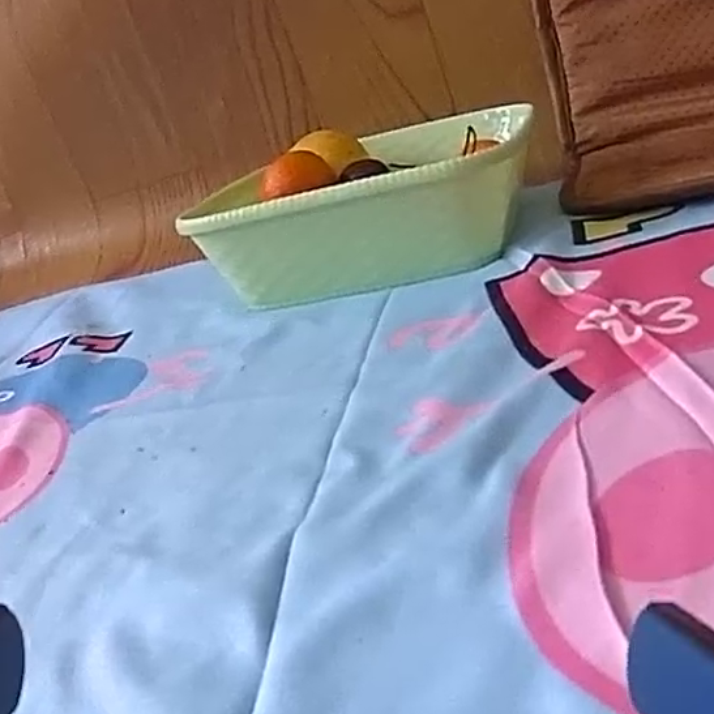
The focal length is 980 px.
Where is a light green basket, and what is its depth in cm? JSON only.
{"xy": [435, 219], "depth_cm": 42.9}
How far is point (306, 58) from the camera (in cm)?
60.8
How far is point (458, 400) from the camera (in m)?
0.322
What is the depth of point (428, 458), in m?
0.289
